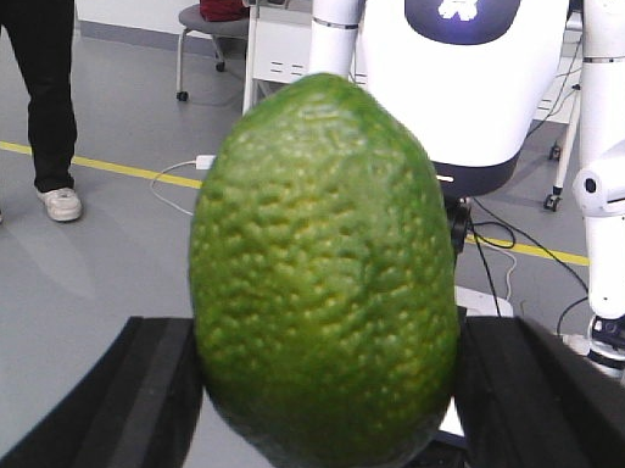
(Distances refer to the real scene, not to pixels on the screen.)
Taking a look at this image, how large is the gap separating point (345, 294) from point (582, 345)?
135.2cm

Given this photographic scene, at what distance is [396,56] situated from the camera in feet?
3.012

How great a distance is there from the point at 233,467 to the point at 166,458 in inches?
60.09

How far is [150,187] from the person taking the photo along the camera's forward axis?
2594 millimetres

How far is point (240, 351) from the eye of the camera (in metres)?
0.110

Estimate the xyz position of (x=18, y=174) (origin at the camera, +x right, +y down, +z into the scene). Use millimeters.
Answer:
(-1285, -262, 2664)

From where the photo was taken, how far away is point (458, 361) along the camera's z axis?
11.5 cm

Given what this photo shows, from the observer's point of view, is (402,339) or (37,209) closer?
(402,339)

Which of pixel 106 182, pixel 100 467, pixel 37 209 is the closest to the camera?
pixel 100 467

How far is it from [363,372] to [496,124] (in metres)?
0.882

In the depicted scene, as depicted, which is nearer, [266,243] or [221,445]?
[266,243]

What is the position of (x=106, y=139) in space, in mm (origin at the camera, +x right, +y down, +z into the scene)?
(-1010, -466, 2954)

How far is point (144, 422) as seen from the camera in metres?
0.091

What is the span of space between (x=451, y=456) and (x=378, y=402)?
1.273 m

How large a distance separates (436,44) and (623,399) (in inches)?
33.98

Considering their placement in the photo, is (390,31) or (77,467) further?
(390,31)

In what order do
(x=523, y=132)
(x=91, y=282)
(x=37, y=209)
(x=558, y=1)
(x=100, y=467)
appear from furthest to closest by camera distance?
(x=37, y=209) > (x=91, y=282) > (x=523, y=132) > (x=558, y=1) > (x=100, y=467)

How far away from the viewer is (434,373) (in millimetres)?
112

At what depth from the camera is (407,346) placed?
0.107m

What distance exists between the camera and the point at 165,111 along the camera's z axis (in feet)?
10.656

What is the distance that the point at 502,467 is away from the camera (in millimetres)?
88

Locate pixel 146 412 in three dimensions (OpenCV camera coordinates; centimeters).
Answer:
(-2.5, 2.7, 9.2)

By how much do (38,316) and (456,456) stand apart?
4.434ft
